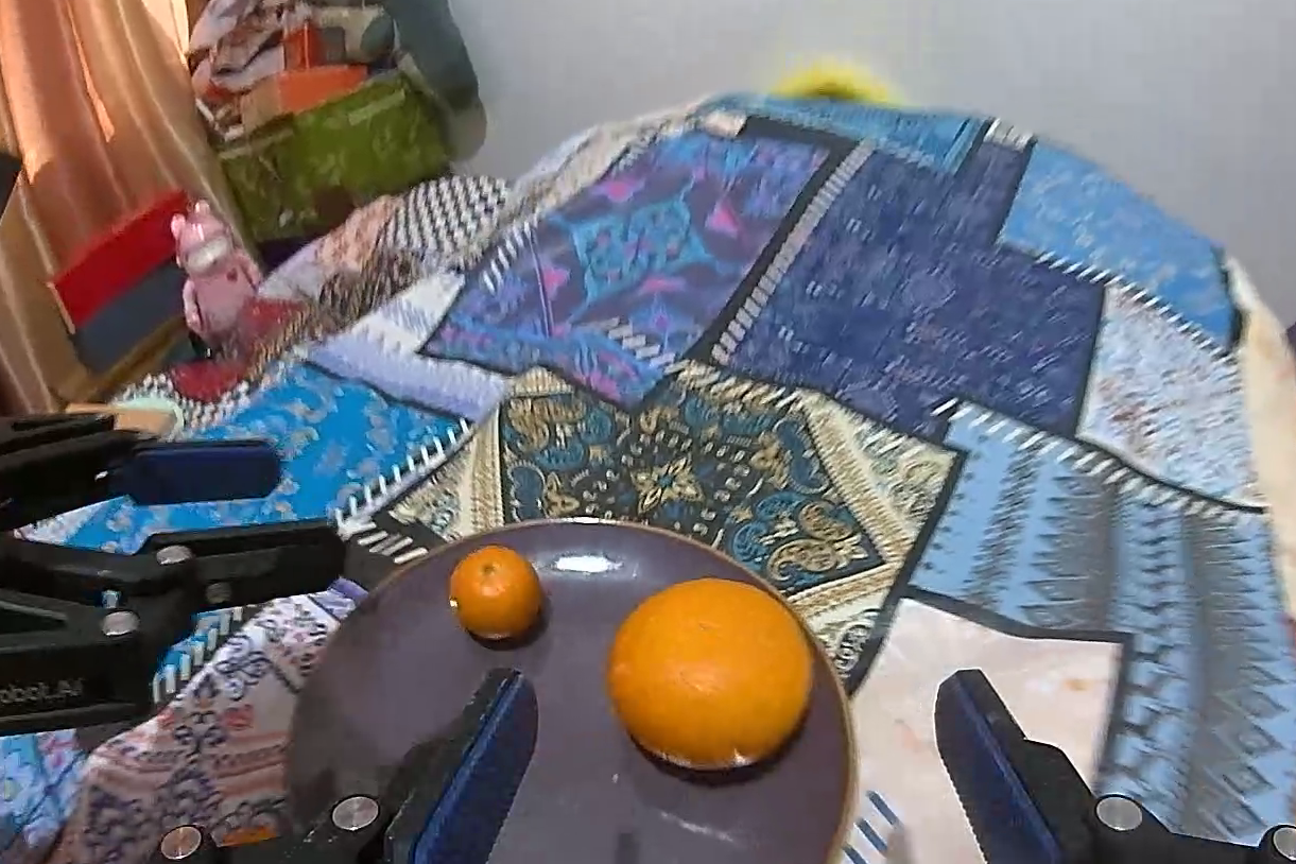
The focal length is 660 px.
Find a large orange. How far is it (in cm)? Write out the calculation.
Location: (712, 672)
Edge pixels: (609, 652), (810, 697)
Size in pixels = √((810 − 609)² + (697 − 652)²) = 206 px
True size ≈ 6.4 cm
Depth = focal length × true size ÷ size in pixels = 660 × 6.4 ÷ 206 = 20.5 cm
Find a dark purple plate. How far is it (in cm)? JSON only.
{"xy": [583, 856], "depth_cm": 18.4}
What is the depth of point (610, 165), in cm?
49.8
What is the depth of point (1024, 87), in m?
0.933
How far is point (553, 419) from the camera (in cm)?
32.4
